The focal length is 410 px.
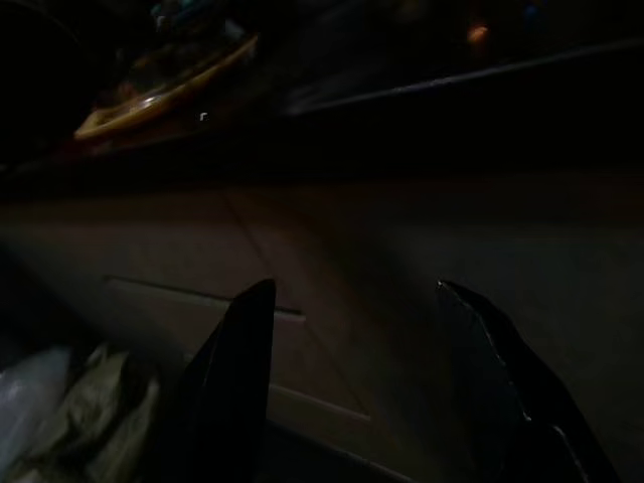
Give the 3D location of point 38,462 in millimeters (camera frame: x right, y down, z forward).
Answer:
(-492, 398, 701)

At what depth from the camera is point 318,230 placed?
0.35 m

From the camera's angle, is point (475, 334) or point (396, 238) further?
point (396, 238)

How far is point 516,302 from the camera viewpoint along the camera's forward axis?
0.29 metres

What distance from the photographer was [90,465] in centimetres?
74.4

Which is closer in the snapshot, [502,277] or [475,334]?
[475,334]

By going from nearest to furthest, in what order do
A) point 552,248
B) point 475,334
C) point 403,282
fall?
1. point 475,334
2. point 552,248
3. point 403,282

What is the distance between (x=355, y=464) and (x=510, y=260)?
70.3 centimetres

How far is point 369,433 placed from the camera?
0.63 metres

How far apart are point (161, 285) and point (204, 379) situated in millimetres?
604

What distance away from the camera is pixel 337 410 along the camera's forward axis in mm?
630

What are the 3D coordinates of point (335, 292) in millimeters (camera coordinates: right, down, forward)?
(12, 58, 400)

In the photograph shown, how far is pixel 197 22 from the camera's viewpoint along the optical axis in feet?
1.26

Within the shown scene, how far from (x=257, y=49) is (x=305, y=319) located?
291 millimetres

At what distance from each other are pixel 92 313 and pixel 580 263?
1.06m

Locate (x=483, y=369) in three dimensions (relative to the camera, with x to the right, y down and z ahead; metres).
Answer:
(0.032, 0.027, 0.080)

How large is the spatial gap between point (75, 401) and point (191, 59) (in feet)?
2.50

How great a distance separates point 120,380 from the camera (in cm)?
84.3

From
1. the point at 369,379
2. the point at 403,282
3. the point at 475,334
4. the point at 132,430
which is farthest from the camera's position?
the point at 132,430

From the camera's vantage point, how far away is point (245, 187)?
1.170 ft

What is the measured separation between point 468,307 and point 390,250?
0.23 meters

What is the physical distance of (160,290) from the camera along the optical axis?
2.128ft

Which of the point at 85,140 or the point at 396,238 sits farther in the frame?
the point at 85,140
